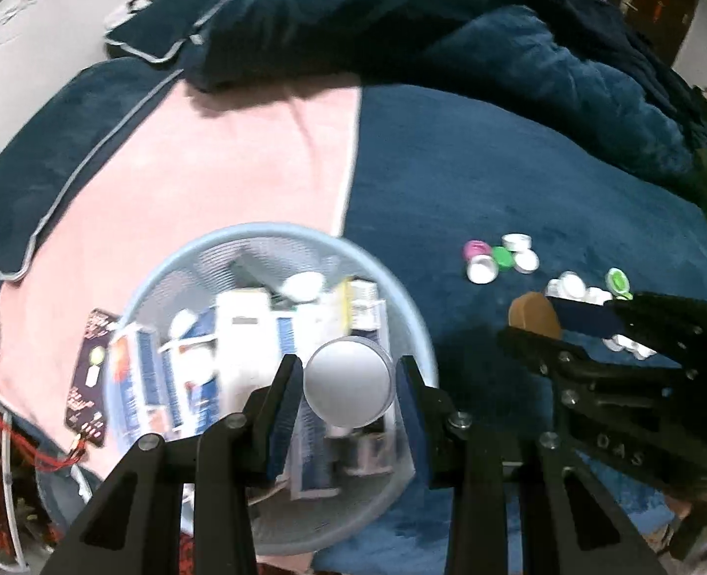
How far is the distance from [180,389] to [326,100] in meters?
0.497

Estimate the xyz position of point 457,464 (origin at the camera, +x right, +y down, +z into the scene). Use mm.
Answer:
(27, 45, 65)

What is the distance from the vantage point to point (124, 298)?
289 mm

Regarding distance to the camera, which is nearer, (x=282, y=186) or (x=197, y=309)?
(x=197, y=309)

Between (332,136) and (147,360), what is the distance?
0.388 m

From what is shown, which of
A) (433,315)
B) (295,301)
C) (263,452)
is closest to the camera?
(263,452)

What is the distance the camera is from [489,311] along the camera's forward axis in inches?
11.78

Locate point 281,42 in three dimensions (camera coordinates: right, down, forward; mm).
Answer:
(-106, -363, 330)

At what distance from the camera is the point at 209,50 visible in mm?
300

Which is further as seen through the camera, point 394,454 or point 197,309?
point 197,309

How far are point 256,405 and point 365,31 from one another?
0.516 m

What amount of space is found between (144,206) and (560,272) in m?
0.579

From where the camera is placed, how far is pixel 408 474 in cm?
16.9

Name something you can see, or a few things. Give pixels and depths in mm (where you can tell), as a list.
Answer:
- grey lid (348,384): 115 mm
- basket (417,333): 212 mm
- pink towel (215,165): 389 mm
- dark card (89,377)

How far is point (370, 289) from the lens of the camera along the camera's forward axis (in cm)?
19.4

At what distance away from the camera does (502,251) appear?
0.321 m

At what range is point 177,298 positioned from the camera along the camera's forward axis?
24.6 cm

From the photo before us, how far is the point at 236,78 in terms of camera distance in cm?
40.7
